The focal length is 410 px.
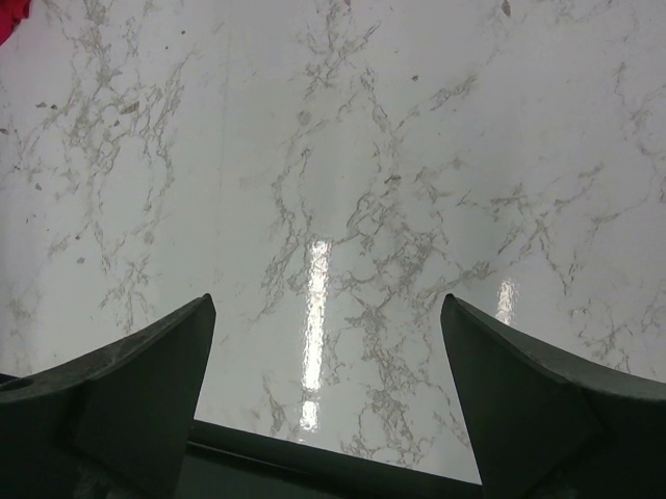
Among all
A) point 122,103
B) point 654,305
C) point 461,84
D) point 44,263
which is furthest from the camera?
point 44,263

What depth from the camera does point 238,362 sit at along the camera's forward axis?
0.367m

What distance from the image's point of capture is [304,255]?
0.348 m

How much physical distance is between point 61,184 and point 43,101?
0.327ft

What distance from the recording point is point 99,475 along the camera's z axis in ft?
0.252

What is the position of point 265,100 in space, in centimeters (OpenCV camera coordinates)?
(-5.8, -13.4, 36.2)

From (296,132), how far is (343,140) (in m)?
0.045

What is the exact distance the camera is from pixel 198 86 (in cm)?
38.5

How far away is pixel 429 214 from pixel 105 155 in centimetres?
33.5

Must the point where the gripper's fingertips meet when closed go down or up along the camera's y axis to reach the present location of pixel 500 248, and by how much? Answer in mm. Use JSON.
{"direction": "up", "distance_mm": 22}

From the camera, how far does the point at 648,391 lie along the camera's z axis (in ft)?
0.217

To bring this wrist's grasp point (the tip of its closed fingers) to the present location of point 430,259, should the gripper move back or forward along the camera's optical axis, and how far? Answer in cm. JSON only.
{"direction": "forward", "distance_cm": 16.6}

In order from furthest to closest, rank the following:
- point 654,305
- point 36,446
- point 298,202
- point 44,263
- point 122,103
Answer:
point 44,263
point 122,103
point 298,202
point 654,305
point 36,446

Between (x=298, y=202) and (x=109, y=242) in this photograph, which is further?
(x=109, y=242)

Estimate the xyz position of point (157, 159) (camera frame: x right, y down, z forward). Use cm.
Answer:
(-17.1, -9.0, 39.8)

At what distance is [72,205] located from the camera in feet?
1.422

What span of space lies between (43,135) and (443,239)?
44.7 centimetres

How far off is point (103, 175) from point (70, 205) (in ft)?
0.181

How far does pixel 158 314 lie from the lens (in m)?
0.396

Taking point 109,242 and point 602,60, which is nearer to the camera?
point 602,60

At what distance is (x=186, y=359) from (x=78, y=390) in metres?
0.051

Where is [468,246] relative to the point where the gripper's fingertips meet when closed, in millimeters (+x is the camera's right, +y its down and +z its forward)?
(106, -23, 157)

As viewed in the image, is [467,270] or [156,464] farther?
[467,270]

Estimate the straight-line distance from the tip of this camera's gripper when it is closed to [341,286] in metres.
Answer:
0.189

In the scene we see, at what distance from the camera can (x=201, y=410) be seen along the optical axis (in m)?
0.379

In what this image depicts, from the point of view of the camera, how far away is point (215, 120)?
37.8 cm

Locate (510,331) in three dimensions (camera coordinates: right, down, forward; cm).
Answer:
(4.7, 2.1, 10.5)
